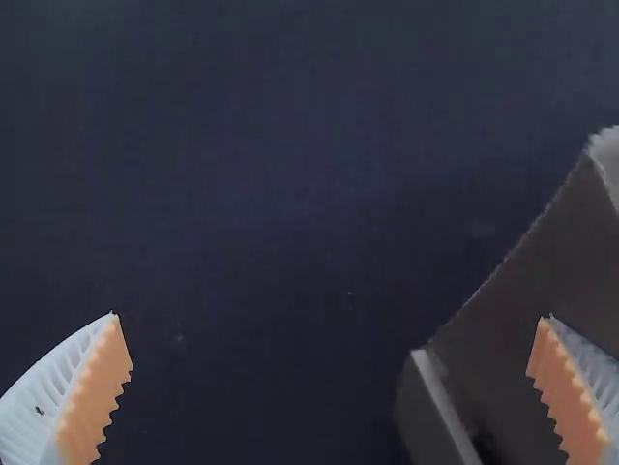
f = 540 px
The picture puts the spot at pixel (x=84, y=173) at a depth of 31 centimeters.
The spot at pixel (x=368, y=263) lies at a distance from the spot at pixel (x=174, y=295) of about 11 centimeters.
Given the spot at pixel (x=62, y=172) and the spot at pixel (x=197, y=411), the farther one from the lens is the spot at pixel (x=62, y=172).
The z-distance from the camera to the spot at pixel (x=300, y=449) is 25 centimeters.
